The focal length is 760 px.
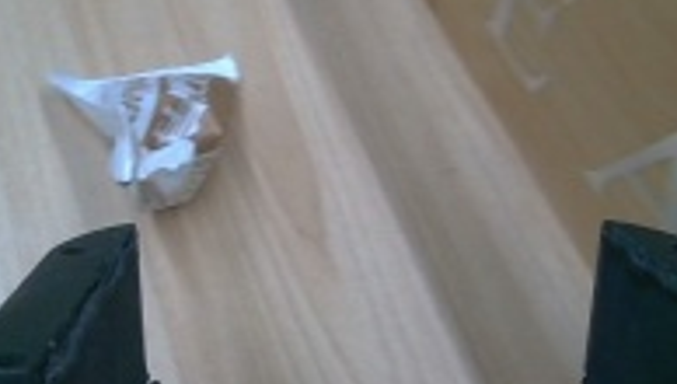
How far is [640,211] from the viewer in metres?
0.152

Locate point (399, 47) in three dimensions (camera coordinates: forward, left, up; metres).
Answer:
(0.210, -0.016, 0.039)

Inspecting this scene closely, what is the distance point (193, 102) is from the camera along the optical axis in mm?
166

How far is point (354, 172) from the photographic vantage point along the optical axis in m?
0.186

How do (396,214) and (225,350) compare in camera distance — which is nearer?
(225,350)

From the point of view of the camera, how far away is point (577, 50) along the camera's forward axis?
0.516 feet

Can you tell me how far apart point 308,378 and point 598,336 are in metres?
0.073

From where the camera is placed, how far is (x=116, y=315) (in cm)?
8.5

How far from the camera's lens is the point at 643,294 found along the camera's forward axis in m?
0.089

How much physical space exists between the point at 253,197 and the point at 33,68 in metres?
0.073

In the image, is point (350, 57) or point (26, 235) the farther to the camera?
point (350, 57)

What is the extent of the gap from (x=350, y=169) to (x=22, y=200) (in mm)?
79

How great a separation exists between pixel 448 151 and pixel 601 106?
0.045 metres

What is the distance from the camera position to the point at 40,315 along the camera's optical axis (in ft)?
0.243

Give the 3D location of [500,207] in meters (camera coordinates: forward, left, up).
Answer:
(0.182, -0.038, -0.004)

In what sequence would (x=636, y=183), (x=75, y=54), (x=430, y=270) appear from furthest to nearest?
1. (x=75, y=54)
2. (x=430, y=270)
3. (x=636, y=183)

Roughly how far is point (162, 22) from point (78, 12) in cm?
2.5

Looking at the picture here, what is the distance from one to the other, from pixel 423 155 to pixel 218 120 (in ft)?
0.168

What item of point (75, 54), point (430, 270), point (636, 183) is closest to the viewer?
point (636, 183)

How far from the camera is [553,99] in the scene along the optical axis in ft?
0.561

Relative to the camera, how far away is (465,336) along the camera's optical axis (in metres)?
0.163

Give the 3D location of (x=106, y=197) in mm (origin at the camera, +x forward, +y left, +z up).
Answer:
(179, 56, -1)
